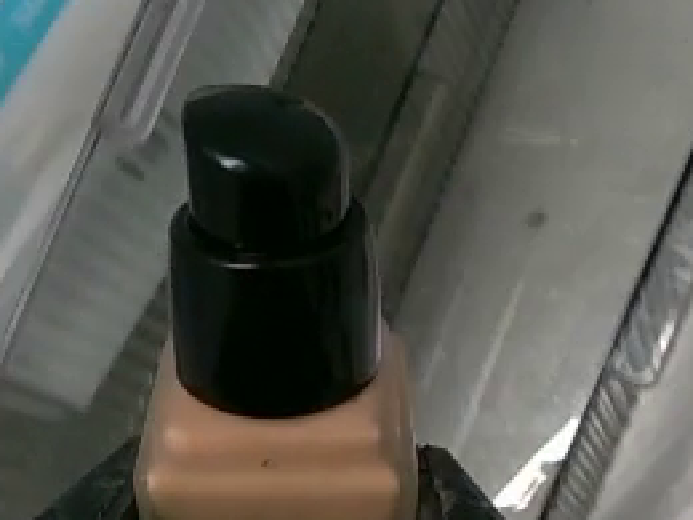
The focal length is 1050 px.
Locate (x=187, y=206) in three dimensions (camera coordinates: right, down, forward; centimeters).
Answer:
(-1.7, -0.5, 11.2)

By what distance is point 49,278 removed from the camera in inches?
7.23

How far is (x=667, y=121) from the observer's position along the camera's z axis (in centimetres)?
31.1

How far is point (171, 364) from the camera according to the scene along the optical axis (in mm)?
121

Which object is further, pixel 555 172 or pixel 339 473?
pixel 555 172

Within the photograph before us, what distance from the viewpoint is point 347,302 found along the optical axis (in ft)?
0.367

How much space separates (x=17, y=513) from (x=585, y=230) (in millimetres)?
185

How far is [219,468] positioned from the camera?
0.364 ft

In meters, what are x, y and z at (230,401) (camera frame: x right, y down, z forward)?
(-0.013, 0.016, 0.114)

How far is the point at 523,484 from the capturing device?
290mm

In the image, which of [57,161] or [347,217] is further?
[57,161]

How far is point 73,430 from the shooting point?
19.7 centimetres

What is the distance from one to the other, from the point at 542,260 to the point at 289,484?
0.690 ft

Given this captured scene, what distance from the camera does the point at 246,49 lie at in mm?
217

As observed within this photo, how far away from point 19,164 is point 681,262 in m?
0.125

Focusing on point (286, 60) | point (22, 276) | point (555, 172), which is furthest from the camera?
point (555, 172)

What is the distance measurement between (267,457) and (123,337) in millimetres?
99

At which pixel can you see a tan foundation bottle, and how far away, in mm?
(273, 476), 111 mm
